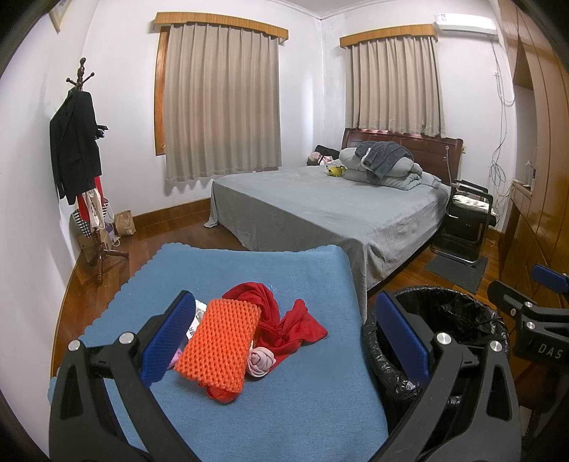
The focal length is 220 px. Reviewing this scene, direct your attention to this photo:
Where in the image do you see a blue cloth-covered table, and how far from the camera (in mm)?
(302,409), 235 mm

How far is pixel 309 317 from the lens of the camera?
0.406 metres

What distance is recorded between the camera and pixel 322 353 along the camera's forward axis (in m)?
0.331

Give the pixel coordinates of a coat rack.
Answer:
(81, 76)

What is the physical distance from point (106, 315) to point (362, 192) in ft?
5.411

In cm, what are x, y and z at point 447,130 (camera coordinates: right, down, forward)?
(189.7, -120.6, 183.1)

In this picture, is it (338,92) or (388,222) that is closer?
(388,222)

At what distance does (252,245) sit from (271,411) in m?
1.483

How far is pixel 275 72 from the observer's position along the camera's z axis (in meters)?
2.421

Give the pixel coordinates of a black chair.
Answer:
(466, 220)

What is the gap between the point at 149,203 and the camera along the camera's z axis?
2.159m

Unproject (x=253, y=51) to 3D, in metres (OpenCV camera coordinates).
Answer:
(-0.430, -2.376, 2.101)

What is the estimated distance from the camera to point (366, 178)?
1.867 meters

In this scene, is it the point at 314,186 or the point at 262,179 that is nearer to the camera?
the point at 314,186

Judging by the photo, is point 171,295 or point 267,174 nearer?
point 171,295

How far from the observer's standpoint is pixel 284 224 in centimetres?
126.6

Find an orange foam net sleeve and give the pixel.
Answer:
(218, 347)

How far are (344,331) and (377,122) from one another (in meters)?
2.979

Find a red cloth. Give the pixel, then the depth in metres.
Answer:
[287,319], 0.364 metres

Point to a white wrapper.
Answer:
(193,329)

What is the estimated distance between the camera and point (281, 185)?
1.703 meters

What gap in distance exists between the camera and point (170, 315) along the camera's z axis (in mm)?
88

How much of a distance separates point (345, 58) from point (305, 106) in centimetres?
109.0
